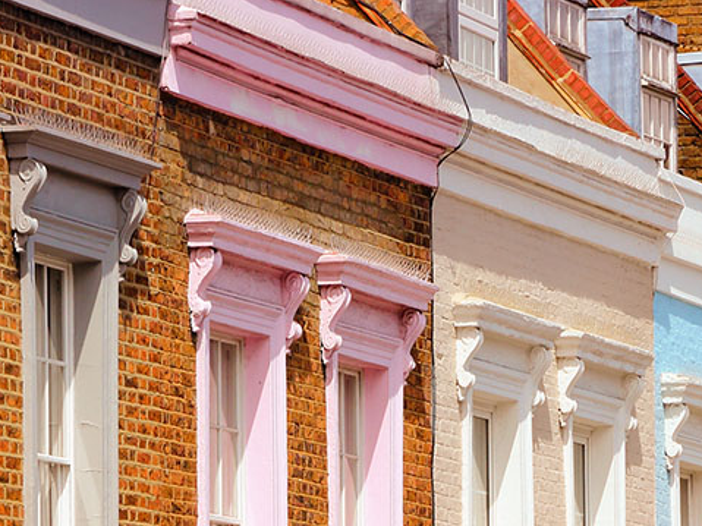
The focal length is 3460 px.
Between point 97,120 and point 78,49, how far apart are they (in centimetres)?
46

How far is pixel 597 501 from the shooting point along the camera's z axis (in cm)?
2763

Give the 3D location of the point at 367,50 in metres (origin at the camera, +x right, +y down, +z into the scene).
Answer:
(0.11, -1.50, 24.32)

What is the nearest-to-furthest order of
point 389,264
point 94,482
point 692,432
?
point 94,482
point 389,264
point 692,432

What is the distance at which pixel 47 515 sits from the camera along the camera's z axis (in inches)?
804

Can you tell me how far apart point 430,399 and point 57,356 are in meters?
4.98

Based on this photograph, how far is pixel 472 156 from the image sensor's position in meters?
25.7

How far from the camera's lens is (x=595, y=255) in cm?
2771

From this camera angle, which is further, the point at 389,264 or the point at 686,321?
the point at 686,321

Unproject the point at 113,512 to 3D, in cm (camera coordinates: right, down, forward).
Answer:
(-142, 149, 2062)

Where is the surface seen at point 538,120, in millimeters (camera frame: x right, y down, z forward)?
(1449, -1098, 26717)

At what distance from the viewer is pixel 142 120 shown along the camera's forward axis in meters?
21.4

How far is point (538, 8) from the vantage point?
30354mm

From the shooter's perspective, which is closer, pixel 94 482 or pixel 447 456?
pixel 94 482

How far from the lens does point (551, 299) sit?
1060 inches

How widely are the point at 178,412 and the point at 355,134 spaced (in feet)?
10.6

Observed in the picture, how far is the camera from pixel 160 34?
21.5 meters

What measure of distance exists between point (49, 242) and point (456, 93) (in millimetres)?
5965

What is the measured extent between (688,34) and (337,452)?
12265 millimetres

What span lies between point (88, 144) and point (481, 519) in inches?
267

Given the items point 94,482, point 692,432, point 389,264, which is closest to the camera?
point 94,482

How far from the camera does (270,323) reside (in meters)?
22.7

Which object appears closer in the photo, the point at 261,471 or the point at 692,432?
the point at 261,471
